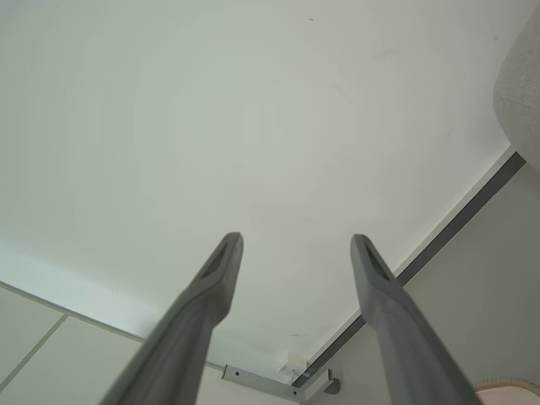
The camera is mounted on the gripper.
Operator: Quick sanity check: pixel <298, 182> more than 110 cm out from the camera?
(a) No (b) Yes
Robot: (a)
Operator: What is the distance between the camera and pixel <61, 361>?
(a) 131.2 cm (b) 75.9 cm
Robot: (b)
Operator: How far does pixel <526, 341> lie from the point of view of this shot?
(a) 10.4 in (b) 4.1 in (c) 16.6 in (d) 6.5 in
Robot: (c)
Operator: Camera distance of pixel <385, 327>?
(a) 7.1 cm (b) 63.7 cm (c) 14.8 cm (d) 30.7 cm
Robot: (a)
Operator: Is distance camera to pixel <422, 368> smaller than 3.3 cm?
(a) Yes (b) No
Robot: (b)
